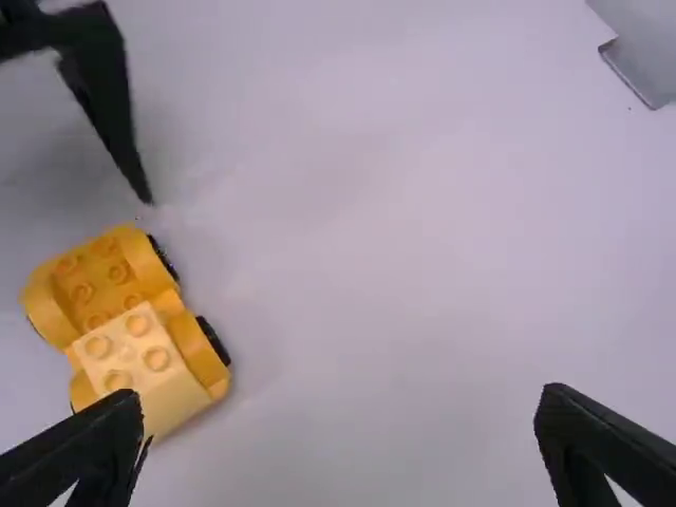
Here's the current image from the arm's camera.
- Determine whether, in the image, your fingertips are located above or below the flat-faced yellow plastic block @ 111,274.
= below
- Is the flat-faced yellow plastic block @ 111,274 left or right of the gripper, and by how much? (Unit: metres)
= left: 0.105
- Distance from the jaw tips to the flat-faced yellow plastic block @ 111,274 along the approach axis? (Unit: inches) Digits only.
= 3.8
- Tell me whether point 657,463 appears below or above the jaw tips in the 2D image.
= below
